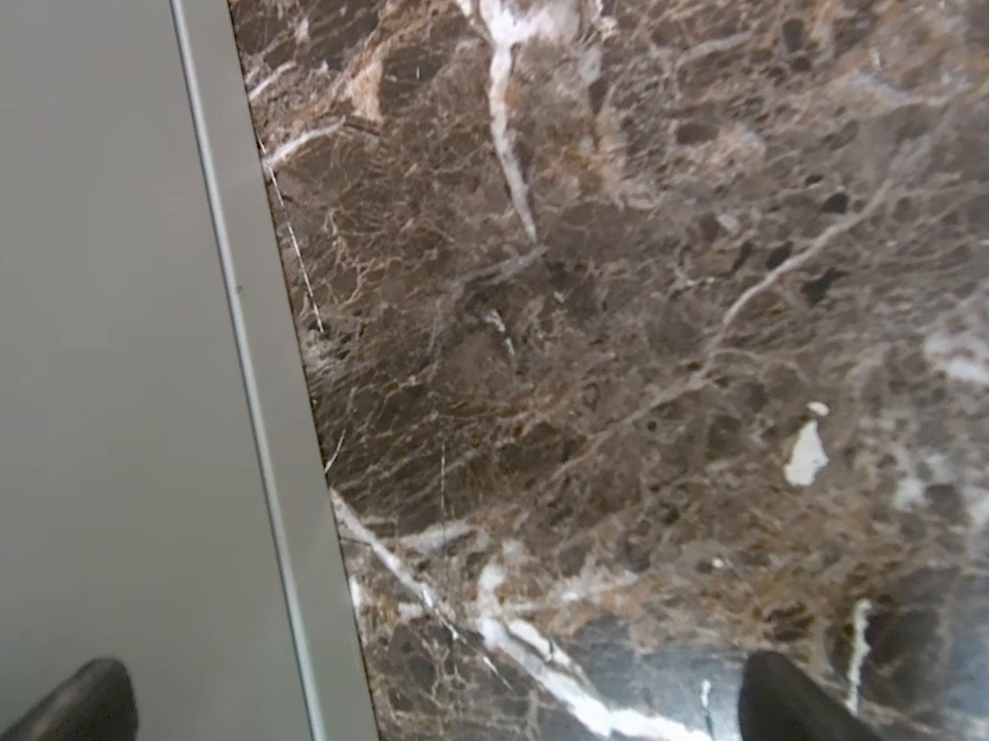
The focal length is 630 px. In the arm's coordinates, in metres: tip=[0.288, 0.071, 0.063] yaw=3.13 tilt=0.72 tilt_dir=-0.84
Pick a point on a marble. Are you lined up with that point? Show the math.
Marble: pixel (792, 115)
Going straight down, the gripper lands at: (548, 582)
Gap right in the image ≈ 0.050 m
Gap up in the image ≈ 0.090 m
Image right, in the arm's axes = (cos(yaw), sin(yaw)) = (cos(3.13), sin(3.13)) = (-1.000, 0.012)
Image up, in the arm's axes = (-sin(yaw), cos(yaw)) = (-0.012, -1.000)
Move = gap right × image right + gap up × image up = 0.050 × (-1.000, 0.012) + 0.090 × (-0.012, -1.000) = (-0.051, -0.089) m
Target = tip + move = (0.288, 0.071) + (-0.051, -0.089) = (0.237, -0.018) m
Length of the move = √((-0.051)² + (-0.089)²) = 0.103 m
Lined up (within 0.02 m)? 0.103 ≥ 0.02, so no
